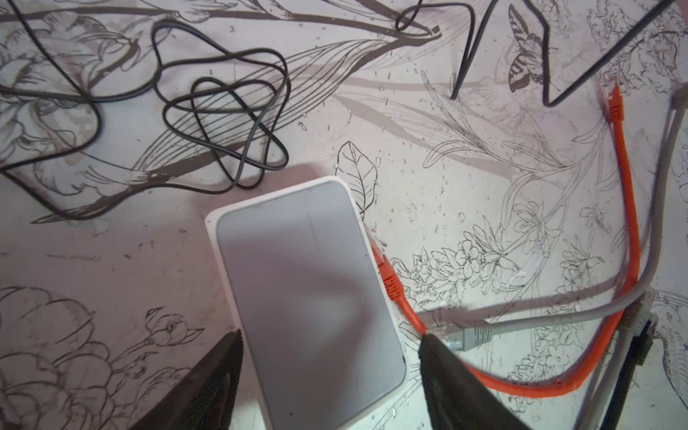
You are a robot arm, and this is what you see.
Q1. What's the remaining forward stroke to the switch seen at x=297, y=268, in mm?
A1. 29

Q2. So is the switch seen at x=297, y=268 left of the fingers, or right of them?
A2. left

